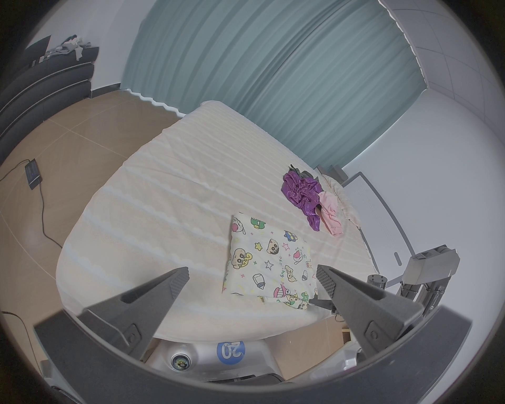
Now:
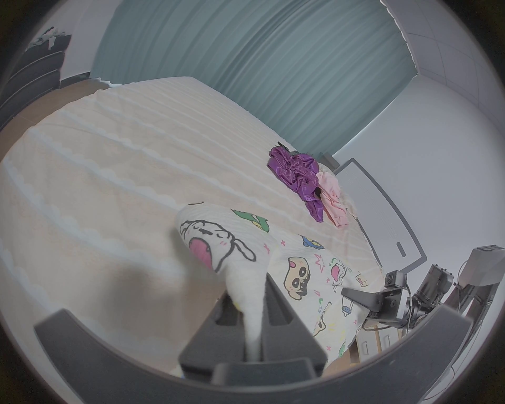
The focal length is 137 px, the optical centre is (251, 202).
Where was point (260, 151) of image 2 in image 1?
[276, 178]
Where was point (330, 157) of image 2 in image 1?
[339, 170]
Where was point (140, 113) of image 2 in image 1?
[203, 159]
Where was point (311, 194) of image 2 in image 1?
[312, 210]
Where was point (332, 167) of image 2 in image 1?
[340, 180]
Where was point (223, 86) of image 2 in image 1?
[245, 106]
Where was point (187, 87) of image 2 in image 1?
[219, 118]
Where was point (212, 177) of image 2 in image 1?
[251, 204]
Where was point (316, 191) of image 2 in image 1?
[317, 207]
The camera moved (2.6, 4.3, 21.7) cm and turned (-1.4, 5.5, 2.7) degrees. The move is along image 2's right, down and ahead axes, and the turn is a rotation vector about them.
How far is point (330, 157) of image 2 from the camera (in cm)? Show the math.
In image 1: (339, 170)
Lens distortion: too large to triangulate
Depth ≈ 178.2 cm
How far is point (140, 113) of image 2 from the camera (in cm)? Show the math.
In image 1: (203, 159)
Lens distortion: too large to triangulate
Depth ≈ 21.2 cm
